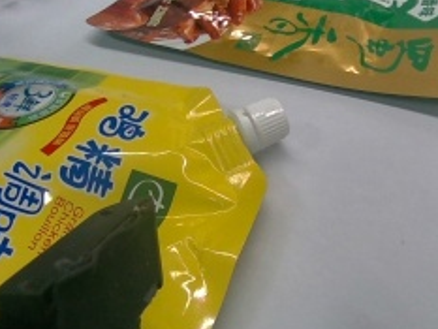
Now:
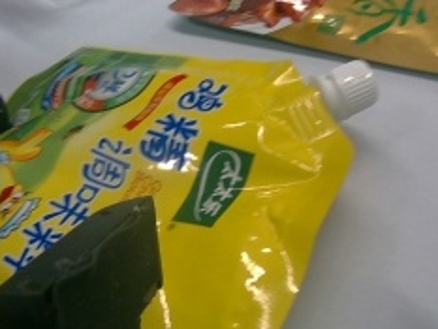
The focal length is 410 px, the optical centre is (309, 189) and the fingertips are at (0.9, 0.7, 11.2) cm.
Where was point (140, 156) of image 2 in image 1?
[60, 182]
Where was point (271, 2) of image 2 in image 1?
[191, 19]
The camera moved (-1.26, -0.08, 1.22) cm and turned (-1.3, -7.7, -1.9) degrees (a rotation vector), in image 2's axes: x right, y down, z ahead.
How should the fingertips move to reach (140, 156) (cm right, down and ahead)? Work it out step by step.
Same point in image 1: (60, 182)
Lens distortion: too large to triangulate
Depth ≈ 15.7 cm
Right of the camera = (x − centre x) × depth / focal length = (140 − 309) × 15.7 / 410 = -6.5 cm
Down from the camera = (y − centre y) × depth / focal length = (156 − 189) × 15.7 / 410 = -1.3 cm
From the fingertips = (right, down, depth) − fingertips = (-6.5, -1.3, 15.7) − (0.9, 0.7, 11.2) = (-7.4, -2.0, 4.5) cm
Between the fingers? no
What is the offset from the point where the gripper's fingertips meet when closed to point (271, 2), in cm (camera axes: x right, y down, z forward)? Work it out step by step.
Same point in image 1: (191, 19)
Lens distortion: small, but the shift is too small to rely on once the turn is undone
Depth ≈ 24.0 cm
Right of the camera = (x − centre x) × depth / focal length = (271 − 309) × 24.0 / 410 = -2.2 cm
Down from the camera = (y − centre y) × depth / focal length = (2 − 189) × 24.0 / 410 = -10.9 cm
From the fingertips = (right, down, depth) − fingertips = (-2.2, -10.9, 24.0) − (0.9, 0.7, 11.2) = (-3.1, -11.6, 12.8) cm
Between the fingers? no
